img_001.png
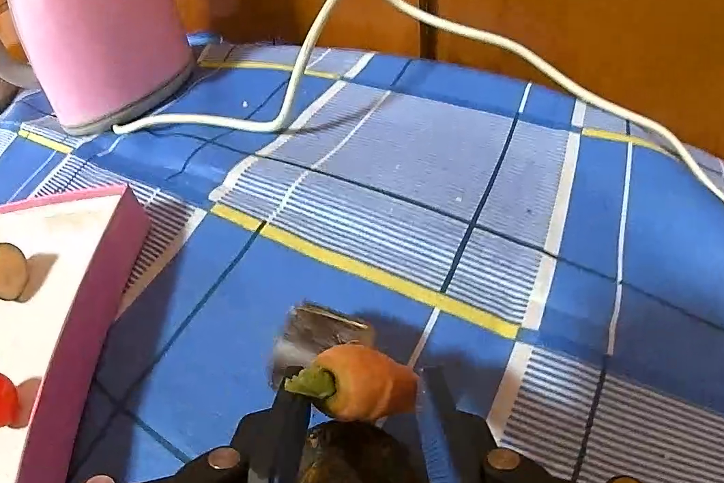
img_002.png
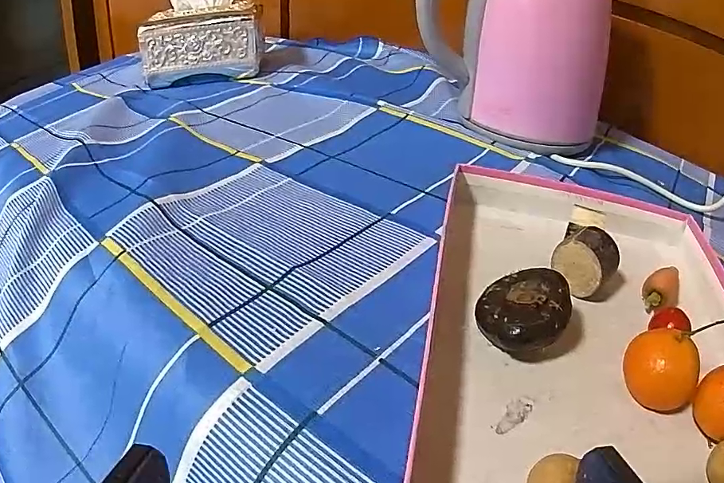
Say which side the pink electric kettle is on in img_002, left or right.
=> right
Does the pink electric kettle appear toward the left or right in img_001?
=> left
